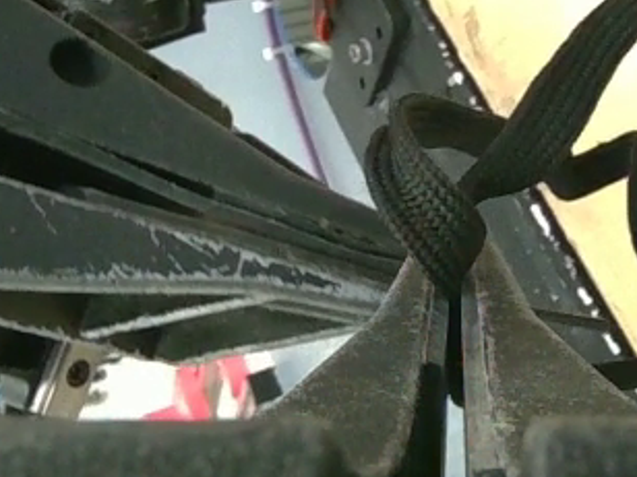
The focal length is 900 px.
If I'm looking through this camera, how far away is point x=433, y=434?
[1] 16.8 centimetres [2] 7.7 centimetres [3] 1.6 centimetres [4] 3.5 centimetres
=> 2
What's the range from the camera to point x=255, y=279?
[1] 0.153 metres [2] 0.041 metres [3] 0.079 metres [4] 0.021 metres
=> 1
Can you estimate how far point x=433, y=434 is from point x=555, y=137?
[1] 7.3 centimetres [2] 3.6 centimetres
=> 1
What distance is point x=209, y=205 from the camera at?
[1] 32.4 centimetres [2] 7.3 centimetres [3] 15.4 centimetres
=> 3
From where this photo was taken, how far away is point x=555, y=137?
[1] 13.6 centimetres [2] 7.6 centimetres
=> 1
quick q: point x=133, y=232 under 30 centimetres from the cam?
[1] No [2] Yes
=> 2
